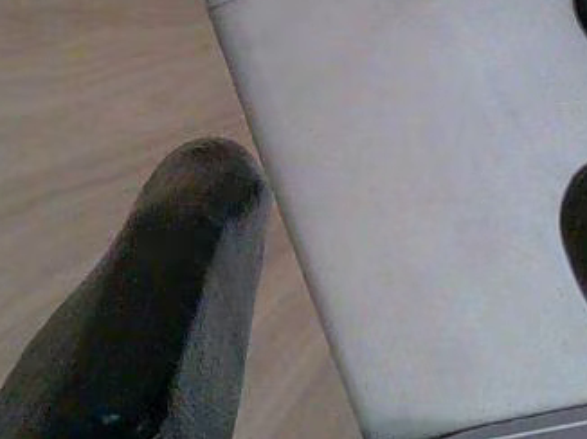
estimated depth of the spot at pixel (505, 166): 66 cm.
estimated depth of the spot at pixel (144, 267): 7 cm.
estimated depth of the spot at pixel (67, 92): 49 cm.
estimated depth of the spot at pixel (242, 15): 71 cm.
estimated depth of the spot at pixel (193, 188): 9 cm.
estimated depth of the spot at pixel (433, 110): 67 cm.
